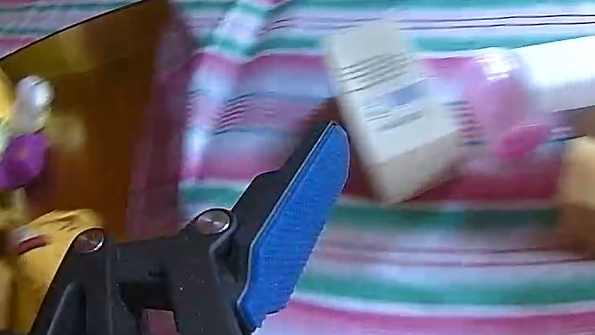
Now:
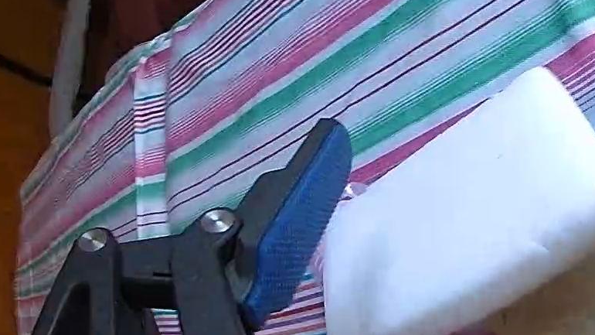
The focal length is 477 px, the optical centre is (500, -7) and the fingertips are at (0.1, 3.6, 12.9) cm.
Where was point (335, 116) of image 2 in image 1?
[489, 26]
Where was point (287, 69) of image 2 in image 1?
out of view
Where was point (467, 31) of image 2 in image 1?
[592, 20]
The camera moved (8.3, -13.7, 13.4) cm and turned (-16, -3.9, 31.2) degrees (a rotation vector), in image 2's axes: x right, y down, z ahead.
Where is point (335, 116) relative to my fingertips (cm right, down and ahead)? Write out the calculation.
Match in image 1: (489, 26)
Lens distortion: significant, but it mostly cancels in the depth
Without the rotation = (489, 26) rotated by (16, 3.9, -31.2) degrees = (503, -110)
Disparity in y = -110 - 116 = -226 px
Pixels from centre = -110 - (-7) = -103 px
Depth = (focal length × move down - pixels from centre × move ahead) / disparity = (477 × (-13.7) - (-103) × 13.4) / (-226) = (-6534.9 - (-1380.2)) / (-226) = -5154.7 / (-226) = 22.8 cm
Right of the camera ≈ -8.5 cm
Down from the camera ≈ 6.3 cm
From the fingertips = (right, down, depth) - fingertips = (-8.5, 6.3, 22.8) - (0.1, 3.6, 12.9) = (-8.6, 2.7, 9.9) cm
Between the fingers? no
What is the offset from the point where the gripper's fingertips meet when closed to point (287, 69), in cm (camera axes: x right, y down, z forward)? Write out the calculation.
Match in image 1: out of view, so can't triangulate
Depth by eye ≈ 25.0 cm
Right of the camera ≈ -12.1 cm
Down from the camera ≈ 4.3 cm
From the fingertips = (right, down, depth) - fingertips = (-12.1, 4.3, 25.0) - (0.1, 3.6, 12.9) = (-12.2, 0.7, 12.1) cm
Between the fingers? no
